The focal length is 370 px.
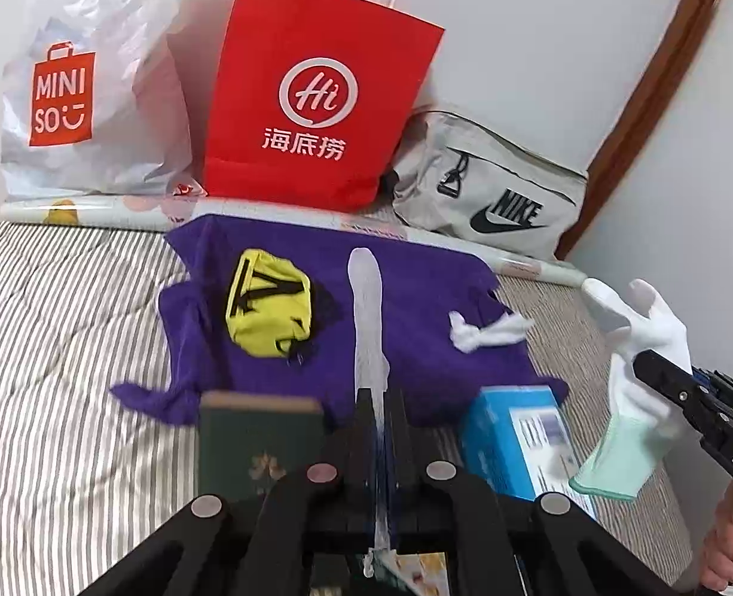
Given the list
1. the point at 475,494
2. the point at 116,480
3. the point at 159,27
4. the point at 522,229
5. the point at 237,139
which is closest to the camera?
the point at 475,494

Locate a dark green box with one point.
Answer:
(257, 446)

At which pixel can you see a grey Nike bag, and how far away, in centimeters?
(490, 195), 47.3 centimeters

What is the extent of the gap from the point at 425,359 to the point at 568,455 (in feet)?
0.55

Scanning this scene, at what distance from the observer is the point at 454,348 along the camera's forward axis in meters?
0.38

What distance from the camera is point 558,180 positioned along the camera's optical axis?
51.1 centimetres

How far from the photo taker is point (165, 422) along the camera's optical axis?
220mm

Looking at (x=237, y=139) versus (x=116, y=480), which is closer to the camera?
(x=116, y=480)

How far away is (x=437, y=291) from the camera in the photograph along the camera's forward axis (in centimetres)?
43.2

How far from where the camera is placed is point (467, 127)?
1.450 ft

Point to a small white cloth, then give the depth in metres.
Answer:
[487, 333], 0.379 metres

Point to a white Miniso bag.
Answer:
(95, 69)

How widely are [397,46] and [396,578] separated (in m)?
0.47

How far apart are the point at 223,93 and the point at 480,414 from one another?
40.7 centimetres

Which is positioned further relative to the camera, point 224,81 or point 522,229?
point 522,229

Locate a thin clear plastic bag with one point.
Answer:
[367,309]

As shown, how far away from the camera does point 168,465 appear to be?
0.21m

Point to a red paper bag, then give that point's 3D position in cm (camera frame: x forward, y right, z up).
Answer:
(317, 99), at (36.0, -5.5, 21.7)

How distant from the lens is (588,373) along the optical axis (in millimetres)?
455

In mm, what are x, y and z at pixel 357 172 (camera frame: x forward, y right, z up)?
(443, -12, 158)

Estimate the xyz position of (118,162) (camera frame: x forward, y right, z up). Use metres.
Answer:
(0.297, -0.256, 0.140)

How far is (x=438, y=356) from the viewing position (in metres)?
0.36

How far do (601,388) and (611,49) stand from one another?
601 millimetres
